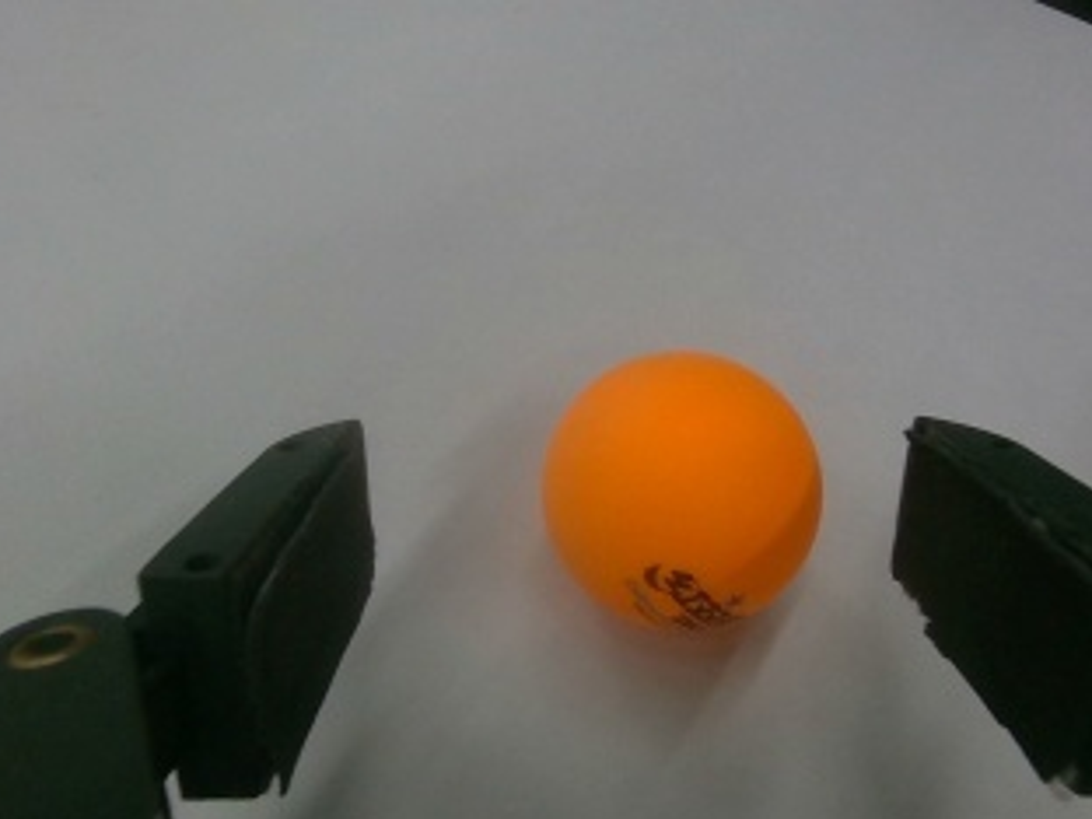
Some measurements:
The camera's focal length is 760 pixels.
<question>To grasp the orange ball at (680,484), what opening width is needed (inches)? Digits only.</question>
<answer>1.5</answer>
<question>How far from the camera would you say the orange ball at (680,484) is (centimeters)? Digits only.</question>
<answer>9.5</answer>
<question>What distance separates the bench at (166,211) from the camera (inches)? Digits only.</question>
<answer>6.2</answer>
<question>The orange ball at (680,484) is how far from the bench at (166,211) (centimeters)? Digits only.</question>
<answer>12.7</answer>
